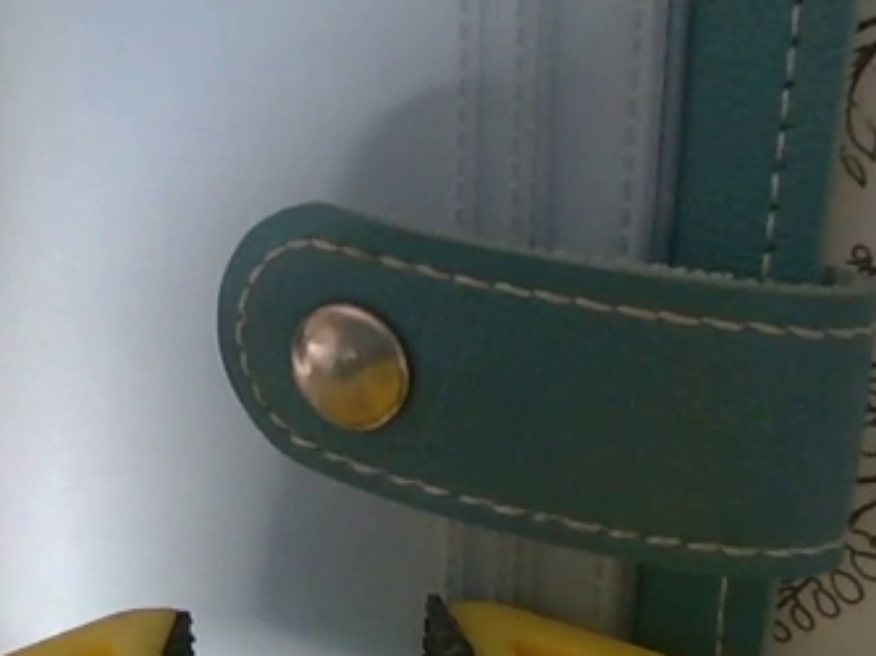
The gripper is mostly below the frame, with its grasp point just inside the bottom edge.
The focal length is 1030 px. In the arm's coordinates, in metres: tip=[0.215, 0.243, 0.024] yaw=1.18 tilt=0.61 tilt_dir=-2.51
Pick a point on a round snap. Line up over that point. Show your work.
Round snap: pixel (347, 352)
Spot straight below the gripper: (324, 640)
Error right in the picture ≈ 0.009 m
Error up in the picture ≈ 0.031 m
Picture right, in the arm's axes = (cos(yaw), sin(yaw)) = (cos(1.18), sin(1.18)) = (0.381, 0.925)
Picture up, in the arm's axes = (-sin(yaw), cos(yaw)) = (-0.925, 0.381)
Move = error right · picture right + error up · picture up = 0.009 · (0.381, 0.925) + 0.031 · (-0.925, 0.381) = (-0.025, 0.020) m
Target = tip + move = (0.215, 0.243) + (-0.025, 0.020) = (0.190, 0.263) m
Distance to move = √((-0.025)² + 0.020²) = 0.032 m
Lined up before moving (within 0.02 m)? 0.032 ≥ 0.02, so no
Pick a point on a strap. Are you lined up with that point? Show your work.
Strap: pixel (638, 413)
Spot straight below the gripper: (324, 640)
Error right in the picture ≈ 0.030 m
Error up in the picture ≈ 0.027 m
Picture right, in the arm's axes = (cos(yaw), sin(yaw)) = (cos(1.18), sin(1.18)) = (0.381, 0.925)
Picture up, in the arm's axes = (-sin(yaw), cos(yaw)) = (-0.925, 0.381)
Move = error right · picture right + error up · picture up = 0.030 · (0.381, 0.925) + 0.027 · (-0.925, 0.381) = (-0.014, 0.038) m
Target = tip + move = (0.215, 0.243) + (-0.014, 0.038) = (0.201, 0.281) m
Distance to move = √((-0.014)² + 0.038²) = 0.040 m
Lined up (within 0.02 m)? 0.040 ≥ 0.02, so no
